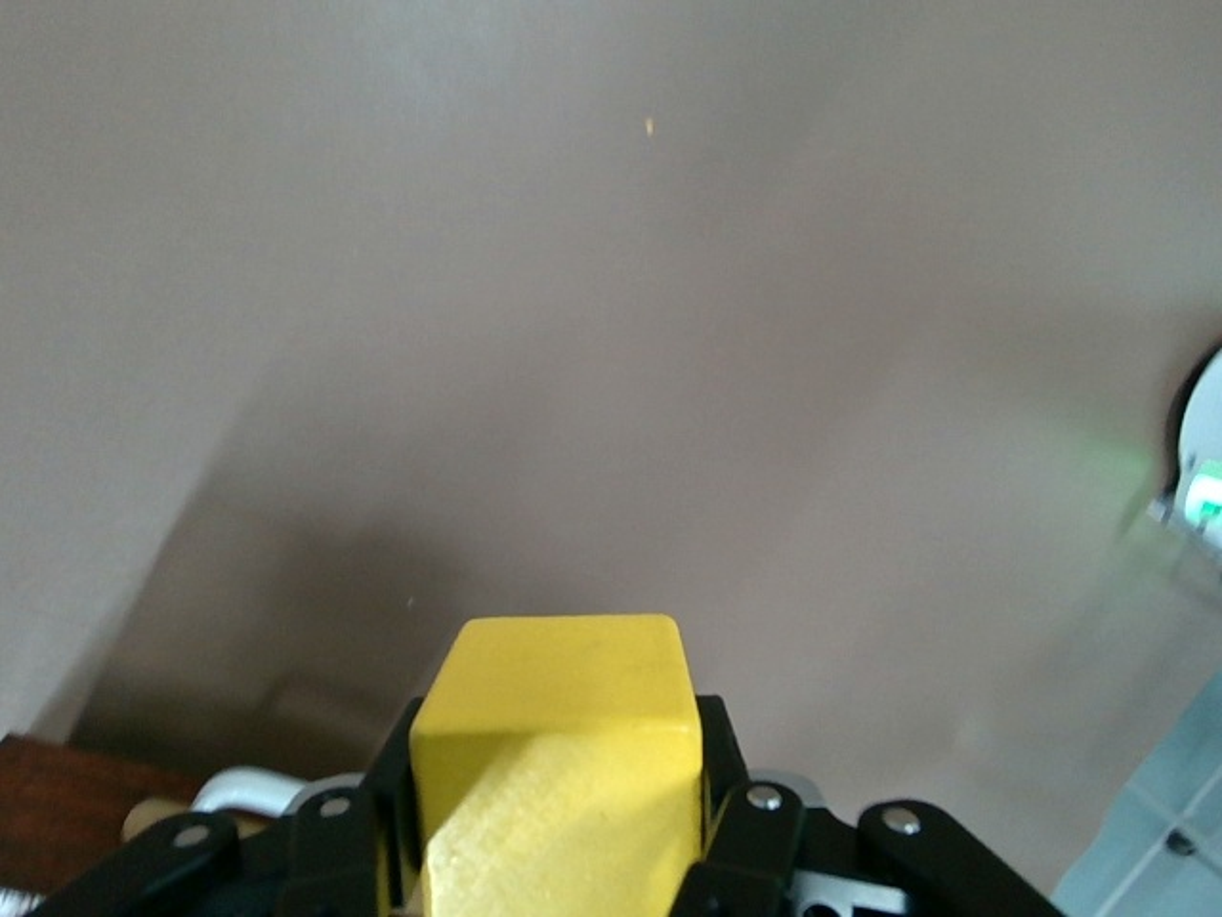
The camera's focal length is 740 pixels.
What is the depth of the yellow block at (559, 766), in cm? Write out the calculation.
True size ~ 4.9 cm
Edges: (413, 766), (701, 766)
Size in pixels = 701 - 413 = 288 px
Depth = focal length * true size / size in pixels = 740 * 4.9 / 288 = 12.6 cm
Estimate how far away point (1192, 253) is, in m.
0.51
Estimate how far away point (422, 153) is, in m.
0.38
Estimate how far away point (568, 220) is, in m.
0.40
